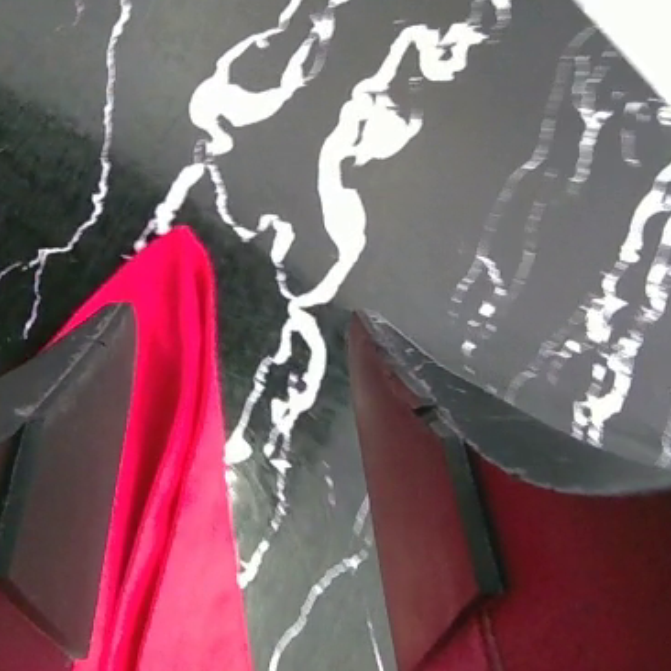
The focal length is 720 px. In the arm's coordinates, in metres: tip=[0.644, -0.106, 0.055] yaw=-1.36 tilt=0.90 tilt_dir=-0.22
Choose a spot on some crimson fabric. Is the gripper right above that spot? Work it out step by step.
Crimson fabric: pixel (171, 345)
Spot straight below the gripper: (183, 308)
Error right in the picture ≈ -0.003 m
Error up in the picture ≈ -0.009 m
Picture right, in the arm's axes = (cos(yaw), sin(yaw)) = (cos(-1.36), sin(-1.36)) = (0.209, -0.978)
Picture up, in the arm's axes = (-sin(yaw), cos(yaw)) = (0.978, 0.209)
Move = error right × picture right + error up × picture up = -0.003 × (0.209, -0.978) + (-0.009) × (0.978, 0.209) = (-0.009, 0.001) m
Target = tip + move = (0.644, -0.106) + (-0.009, 0.001) = (0.635, -0.105) m
Distance to move = √((-0.009)² + 0.001²) = 0.009 m
Lined up (within 0.02 m)? 0.009 < 0.02, so yes
